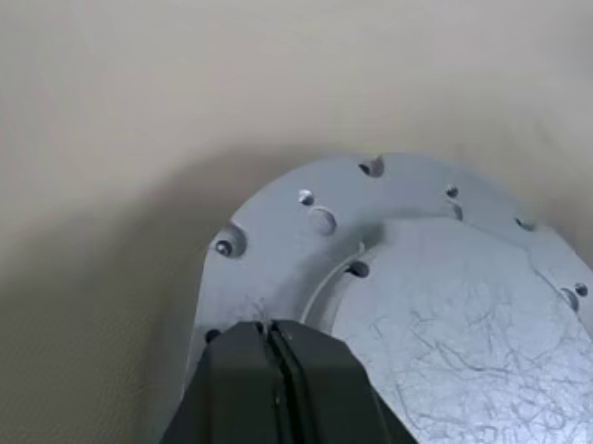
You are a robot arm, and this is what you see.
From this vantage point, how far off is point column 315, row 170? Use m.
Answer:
0.121 m from the camera.
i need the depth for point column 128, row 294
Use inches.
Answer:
Point column 128, row 294 sits about 4.8 in away.
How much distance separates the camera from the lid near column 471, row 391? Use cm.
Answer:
It's 11.0 cm away.
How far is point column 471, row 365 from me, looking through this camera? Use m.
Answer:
It's roughly 0.112 m from the lens.
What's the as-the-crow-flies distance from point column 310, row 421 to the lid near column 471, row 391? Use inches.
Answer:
It's about 2.0 in.
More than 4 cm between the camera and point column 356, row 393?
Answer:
Yes.
